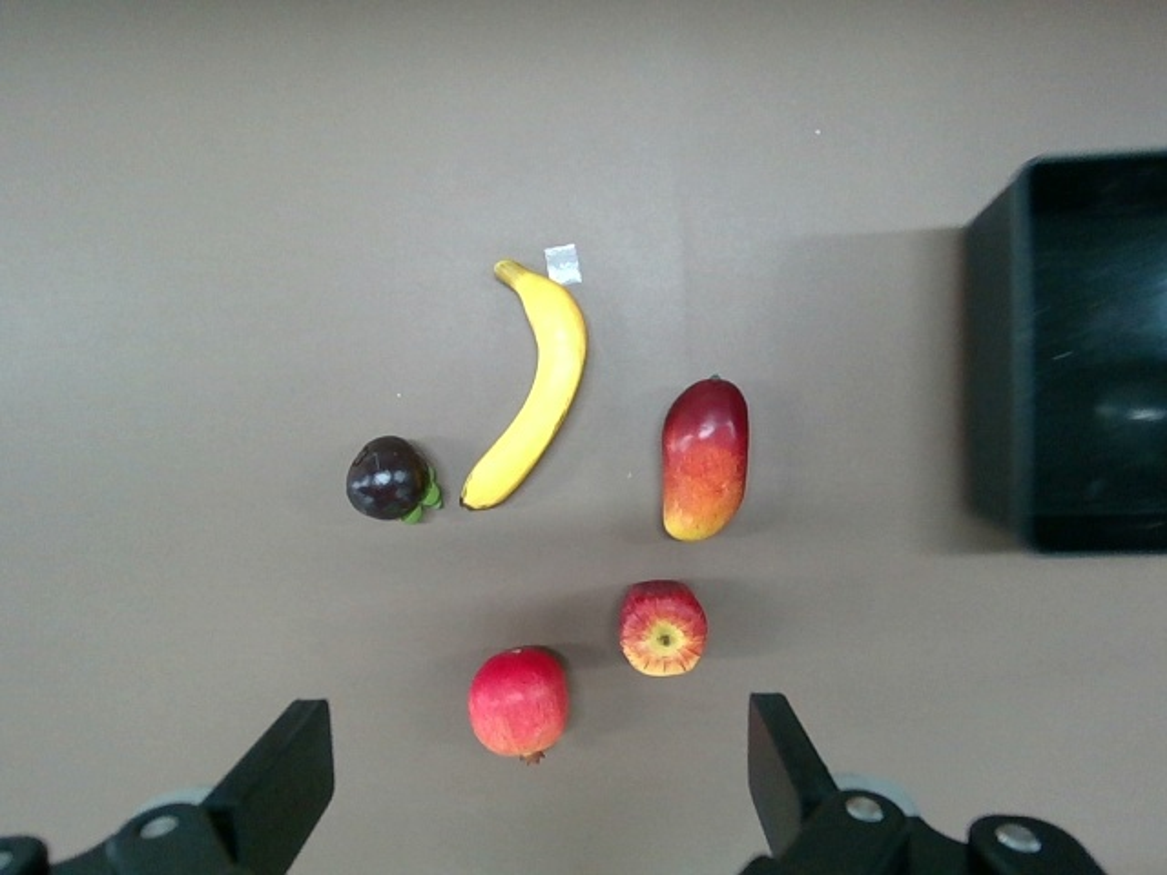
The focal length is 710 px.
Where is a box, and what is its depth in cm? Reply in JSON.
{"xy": [1078, 347], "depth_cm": 53.3}
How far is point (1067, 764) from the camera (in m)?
0.571
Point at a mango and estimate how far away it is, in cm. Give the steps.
Pixel: (704, 458)
Opposite edges: (705, 380), (705, 538)
Span in the image = 538 - 380 = 158 px
Physical span: about 11.5 cm
Depth = focal length * physical span / span in the image = 710 * 11.5 / 158 = 51.7 cm
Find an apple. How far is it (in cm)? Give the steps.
Pixel: (662, 629)
Opposite edges: (662, 582), (662, 677)
Span in the image = 677 - 582 = 95 px
Physical span: about 6.8 cm
Depth = focal length * physical span / span in the image = 710 * 6.8 / 95 = 50.8 cm
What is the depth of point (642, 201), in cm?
53.3
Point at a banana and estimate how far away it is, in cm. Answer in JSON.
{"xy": [533, 392], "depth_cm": 52.9}
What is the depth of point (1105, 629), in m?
0.558
